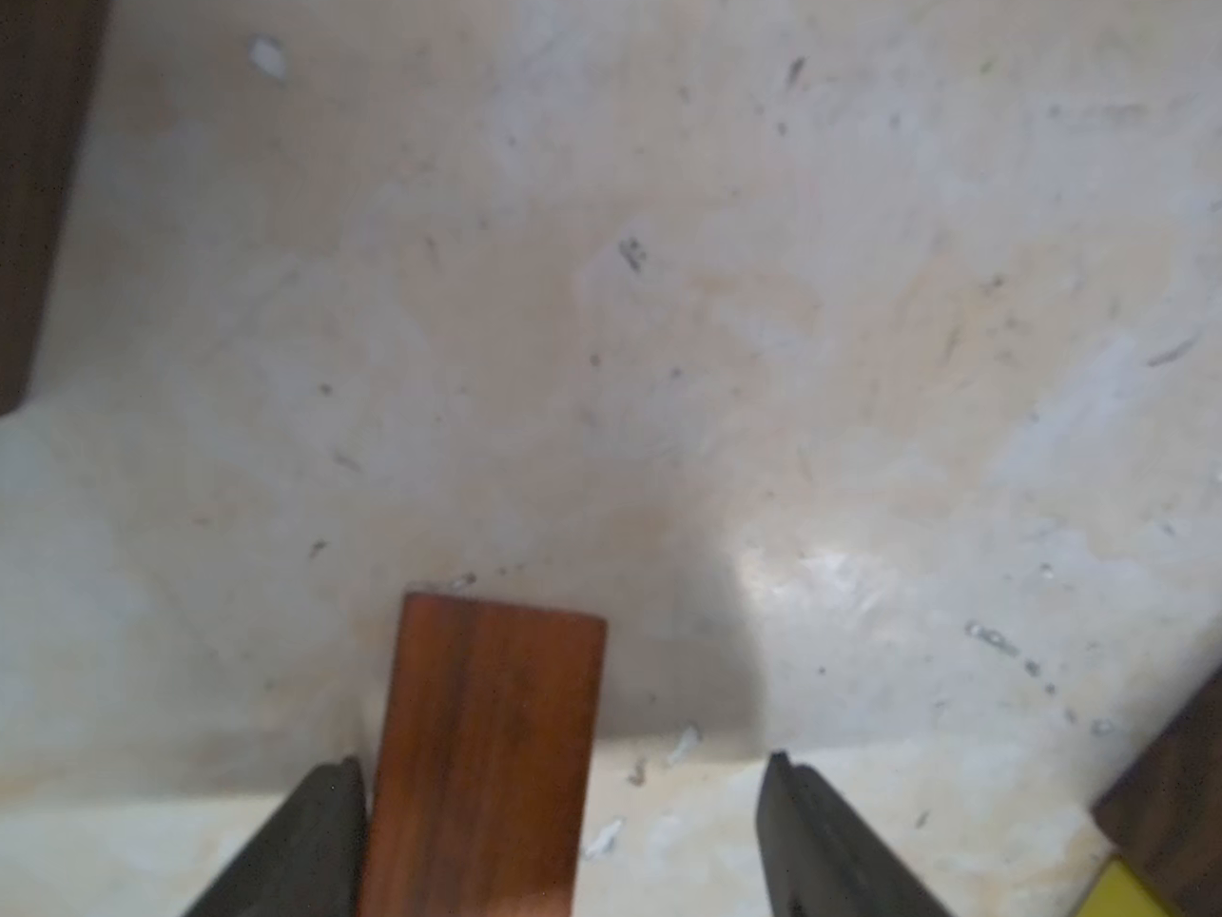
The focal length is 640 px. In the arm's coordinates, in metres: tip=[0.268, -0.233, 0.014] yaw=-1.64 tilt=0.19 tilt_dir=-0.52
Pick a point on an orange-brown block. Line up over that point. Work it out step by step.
Orange-brown block: at (485, 787)
Where the gripper would land: (545, 785)
Gap right in the image ≈ -0.008 m
Gap up in the image ≈ 0.006 m
Image right, in the arm's axes = (cos(yaw), sin(yaw)) = (cos(-1.64), sin(-1.64)) = (-0.069, -0.998)
Image up, in the arm's axes = (-sin(yaw), cos(yaw)) = (0.998, -0.069)
Move = gap right * image right + gap up * image up = -0.008 * (-0.069, -0.998) + 0.006 * (0.998, -0.069) = (0.007, 0.008) m
Goal = tip + move = (0.268, -0.233) + (0.007, 0.008) = (0.275, -0.225) m
Distance to move = sqrt(0.007^2 + 0.008^2) = 0.011 m
Already lined up (within 0.02 m)? 0.011 < 0.02, so yes
